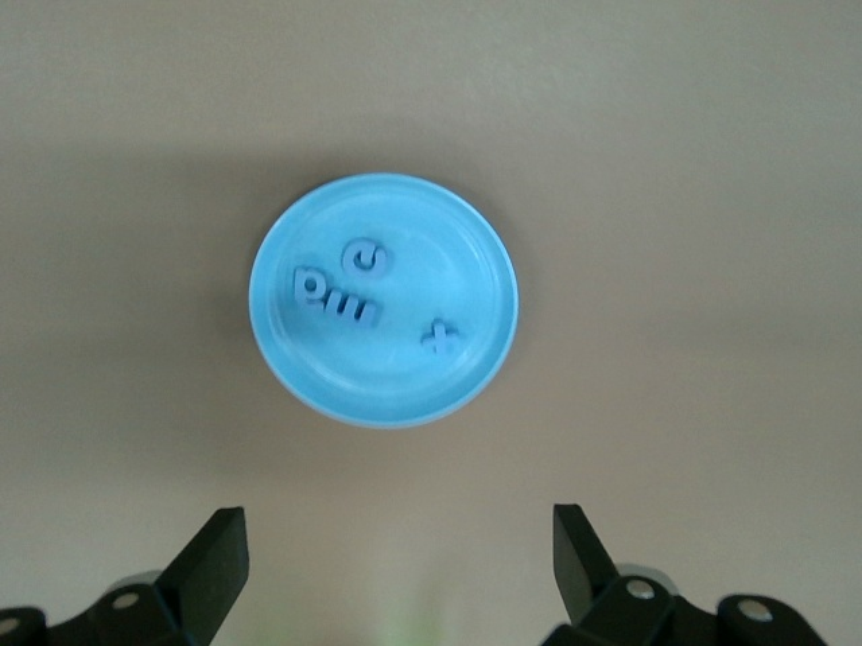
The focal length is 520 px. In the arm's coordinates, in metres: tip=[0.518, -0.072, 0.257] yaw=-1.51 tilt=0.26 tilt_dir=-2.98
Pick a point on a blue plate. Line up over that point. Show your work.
Blue plate: at (384, 288)
Spot straight below the gripper: (407, 284)
Error right in the image ≈ -0.017 m
Error up in the image ≈ -0.003 m
Image right, in the arm's axes = (cos(yaw), sin(yaw)) = (cos(-1.51), sin(-1.51)) = (0.061, -0.998)
Image up, in the arm's axes = (-sin(yaw), cos(yaw)) = (0.998, 0.061)
Move = error right · image right + error up · image up = -0.017 · (0.061, -0.998) + (-0.003) · (0.998, 0.061) = (-0.004, 0.017) m
Goal = tip + move = (0.518, -0.072) + (-0.004, 0.017) = (0.514, -0.055) m
Distance to move = √((-0.004)² + 0.017²) = 0.017 m
Already lined up (within 0.02 m)? 0.017 < 0.02, so yes
